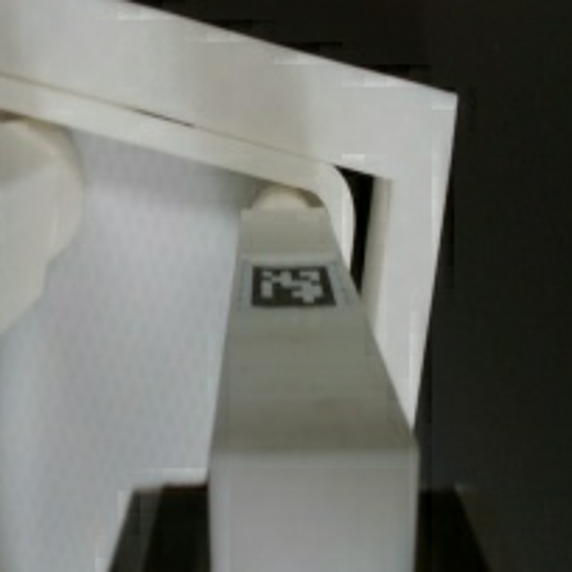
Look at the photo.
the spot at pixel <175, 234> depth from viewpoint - 19.1 centimetres
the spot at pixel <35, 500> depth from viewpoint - 20.7 centimetres
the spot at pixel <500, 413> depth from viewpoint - 20.8 centimetres
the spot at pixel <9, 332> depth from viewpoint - 19.6 centimetres
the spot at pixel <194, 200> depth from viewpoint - 18.9 centimetres
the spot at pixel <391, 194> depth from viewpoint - 16.5 centimetres
